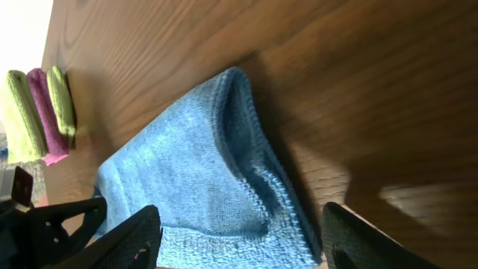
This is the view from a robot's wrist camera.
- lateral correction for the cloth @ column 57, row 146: left
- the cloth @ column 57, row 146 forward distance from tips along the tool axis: 292 mm
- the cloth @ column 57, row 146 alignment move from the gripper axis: 310 mm to the left; 120 mm down
